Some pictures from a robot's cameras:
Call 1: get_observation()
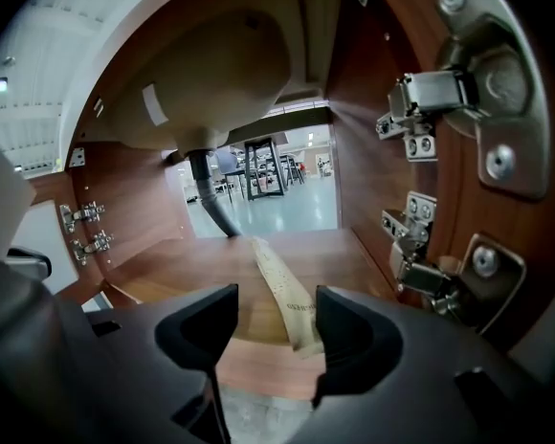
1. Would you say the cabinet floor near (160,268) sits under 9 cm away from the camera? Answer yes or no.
No
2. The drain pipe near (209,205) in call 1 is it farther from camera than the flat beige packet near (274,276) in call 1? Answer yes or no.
Yes
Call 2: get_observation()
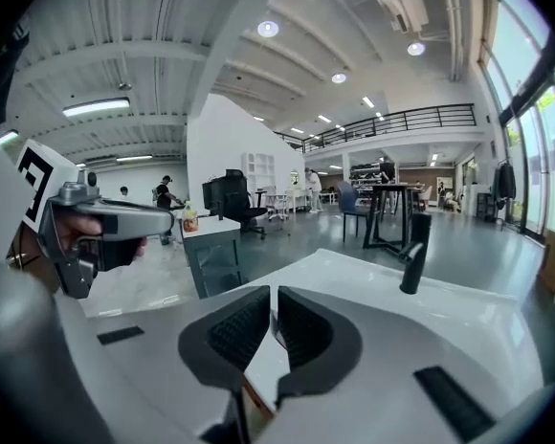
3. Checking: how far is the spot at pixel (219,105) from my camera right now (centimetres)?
305.0 cm
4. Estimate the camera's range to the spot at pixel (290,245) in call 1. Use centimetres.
25.0 cm
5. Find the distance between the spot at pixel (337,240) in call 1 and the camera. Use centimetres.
24.0 cm
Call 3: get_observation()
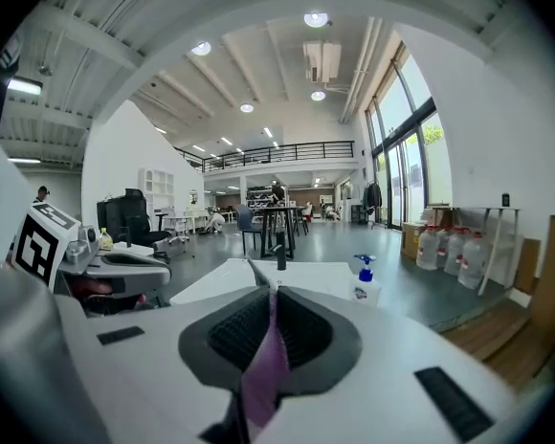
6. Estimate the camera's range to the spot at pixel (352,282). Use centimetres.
29.5 cm
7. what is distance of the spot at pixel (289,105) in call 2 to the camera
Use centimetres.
691.9 cm
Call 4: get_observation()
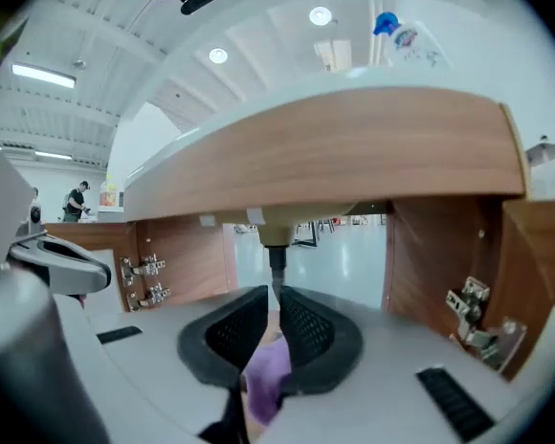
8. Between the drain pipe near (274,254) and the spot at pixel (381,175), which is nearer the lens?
The spot at pixel (381,175)
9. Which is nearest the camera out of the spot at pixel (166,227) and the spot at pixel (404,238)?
The spot at pixel (404,238)
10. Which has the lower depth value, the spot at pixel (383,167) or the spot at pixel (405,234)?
The spot at pixel (383,167)
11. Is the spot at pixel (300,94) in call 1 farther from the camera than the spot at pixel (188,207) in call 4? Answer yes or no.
Yes
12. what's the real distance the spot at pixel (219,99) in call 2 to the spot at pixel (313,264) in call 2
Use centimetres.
465.0 cm
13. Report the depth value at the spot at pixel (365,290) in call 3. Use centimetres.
26.4 cm
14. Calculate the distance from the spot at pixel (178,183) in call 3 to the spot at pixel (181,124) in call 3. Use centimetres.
541.9 cm
